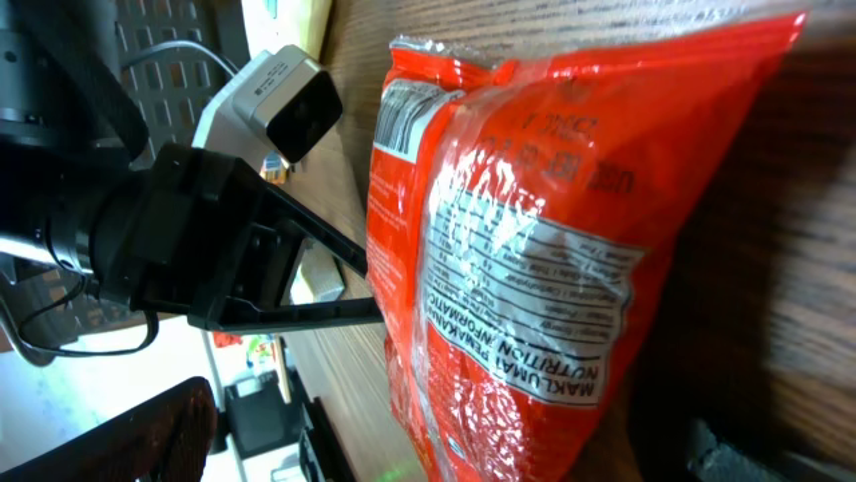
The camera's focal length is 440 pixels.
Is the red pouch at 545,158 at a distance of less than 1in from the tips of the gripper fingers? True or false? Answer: false
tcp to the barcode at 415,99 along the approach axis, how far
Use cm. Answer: ~3.5cm
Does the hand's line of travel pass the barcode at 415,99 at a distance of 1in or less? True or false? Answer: false
